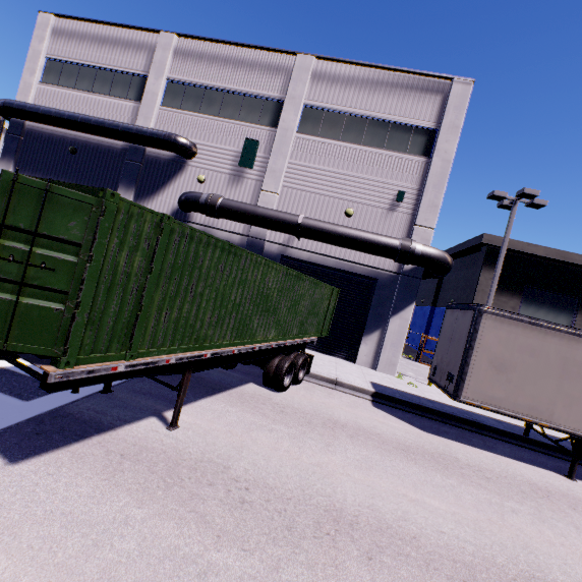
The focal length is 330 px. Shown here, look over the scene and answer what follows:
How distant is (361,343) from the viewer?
16.4 m

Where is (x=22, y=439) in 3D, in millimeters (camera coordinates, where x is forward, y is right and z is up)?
(4673, -3869, -2133)

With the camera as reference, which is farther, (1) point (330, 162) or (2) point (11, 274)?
(1) point (330, 162)

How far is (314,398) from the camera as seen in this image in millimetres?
10148

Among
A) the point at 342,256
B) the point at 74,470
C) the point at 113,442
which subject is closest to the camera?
the point at 74,470

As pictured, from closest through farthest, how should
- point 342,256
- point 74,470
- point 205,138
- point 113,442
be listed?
1. point 74,470
2. point 113,442
3. point 342,256
4. point 205,138

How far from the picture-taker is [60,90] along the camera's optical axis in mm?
18922

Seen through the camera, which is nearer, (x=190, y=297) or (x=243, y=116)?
(x=190, y=297)

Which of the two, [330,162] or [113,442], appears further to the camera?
[330,162]

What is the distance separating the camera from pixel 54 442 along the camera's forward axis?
4793mm

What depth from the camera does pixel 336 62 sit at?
55.6 ft

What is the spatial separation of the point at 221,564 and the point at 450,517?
4182 millimetres

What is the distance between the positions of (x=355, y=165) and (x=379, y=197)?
2085mm

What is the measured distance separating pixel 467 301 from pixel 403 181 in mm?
14223

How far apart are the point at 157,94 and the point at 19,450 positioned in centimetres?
1922

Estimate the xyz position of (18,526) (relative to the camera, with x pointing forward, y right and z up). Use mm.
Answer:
(3349, -2805, -2425)

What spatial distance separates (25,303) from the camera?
3.57 metres

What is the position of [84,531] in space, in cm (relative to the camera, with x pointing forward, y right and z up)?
(350, -221, -258)

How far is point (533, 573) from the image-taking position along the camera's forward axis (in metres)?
4.83

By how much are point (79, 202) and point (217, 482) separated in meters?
4.26

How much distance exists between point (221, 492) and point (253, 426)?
2.38 m

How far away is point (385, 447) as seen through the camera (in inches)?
311

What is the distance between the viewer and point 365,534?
4.66m
